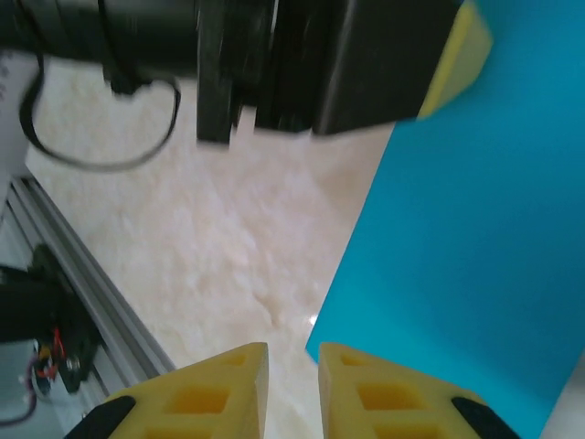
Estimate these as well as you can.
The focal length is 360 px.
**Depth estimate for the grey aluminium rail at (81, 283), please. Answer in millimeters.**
about 359 mm

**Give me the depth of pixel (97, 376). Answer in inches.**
about 12.8 in

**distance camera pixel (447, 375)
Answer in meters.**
about 0.143 m

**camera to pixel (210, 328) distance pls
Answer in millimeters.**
about 235 mm

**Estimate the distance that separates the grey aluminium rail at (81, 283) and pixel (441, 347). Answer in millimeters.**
about 347 mm

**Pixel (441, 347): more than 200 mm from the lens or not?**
no

